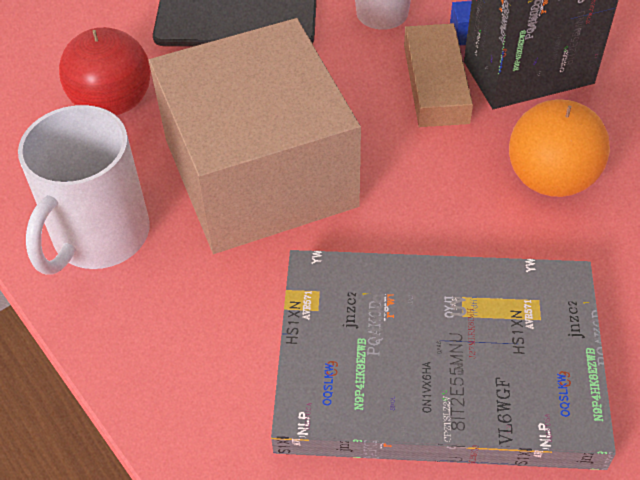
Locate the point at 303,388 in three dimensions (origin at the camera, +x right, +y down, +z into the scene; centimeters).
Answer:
(-1.1, 9.7, 63.1)

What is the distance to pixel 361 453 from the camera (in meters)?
0.62

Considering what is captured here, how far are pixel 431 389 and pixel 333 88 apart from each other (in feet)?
0.76

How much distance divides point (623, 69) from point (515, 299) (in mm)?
287

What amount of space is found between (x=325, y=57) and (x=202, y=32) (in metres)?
0.11

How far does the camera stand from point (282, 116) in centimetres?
68.8

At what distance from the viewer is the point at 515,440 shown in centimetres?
60.6

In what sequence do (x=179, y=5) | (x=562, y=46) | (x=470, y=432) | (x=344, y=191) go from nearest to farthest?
(x=470, y=432) → (x=344, y=191) → (x=562, y=46) → (x=179, y=5)

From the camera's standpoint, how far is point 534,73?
794 mm

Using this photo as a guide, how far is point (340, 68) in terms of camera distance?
0.85 meters

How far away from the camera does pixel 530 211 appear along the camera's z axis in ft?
2.45

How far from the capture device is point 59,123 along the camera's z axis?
2.281 feet

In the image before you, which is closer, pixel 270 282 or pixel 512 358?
pixel 512 358

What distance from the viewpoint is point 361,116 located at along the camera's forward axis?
2.667 ft

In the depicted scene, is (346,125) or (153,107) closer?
(346,125)

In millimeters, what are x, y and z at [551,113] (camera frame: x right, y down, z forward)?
(172, -94, 716)

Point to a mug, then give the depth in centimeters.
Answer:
(87, 207), 66.7 centimeters

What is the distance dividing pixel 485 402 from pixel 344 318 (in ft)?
0.36
